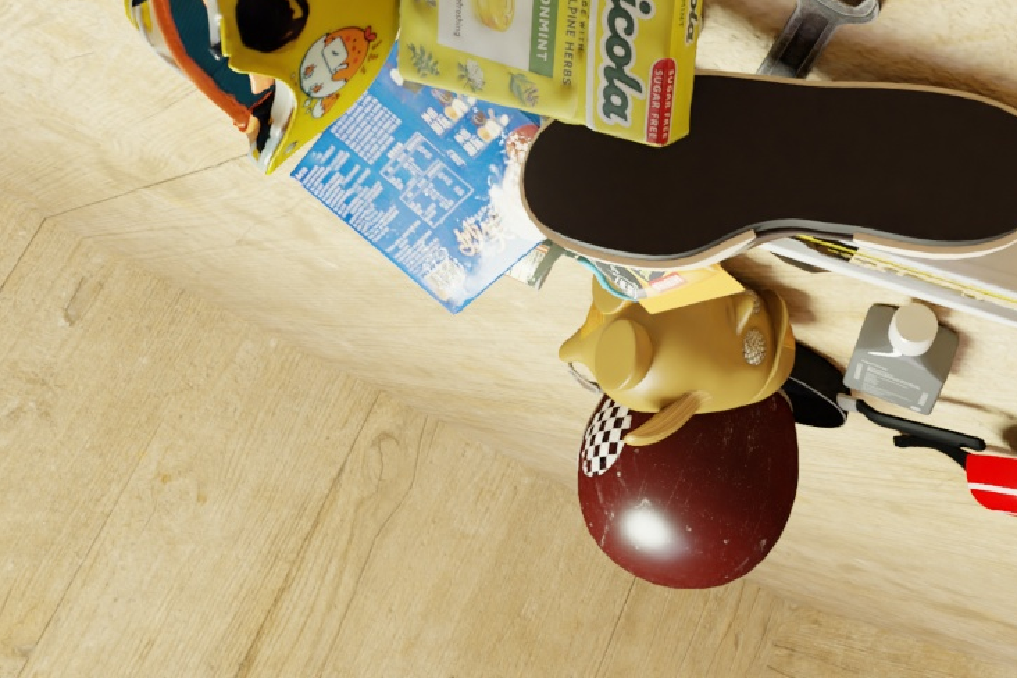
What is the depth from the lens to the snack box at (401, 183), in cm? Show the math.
Opposite edges: (362, 93), (539, 244)
Actual size across the view ~ 15.4 cm
Apparent size = sqrt((539 - 362)**2 + (244 - 93)**2) = 233 px
Focal length ~ 1270 px
Distance = focal length * actual size / apparent size = 1270 * 15.4 / 233 = 83.9 cm
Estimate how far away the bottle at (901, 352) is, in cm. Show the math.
Opposite edges: (923, 304), (887, 402)
Actual size across the view ~ 8.9 cm
Apparent size = sqrt((923 - 887)**2 + (402 - 304)**2) = 104 px
Distance = focal length * actual size / apparent size = 1270 * 8.9 / 104 = 108.7 cm
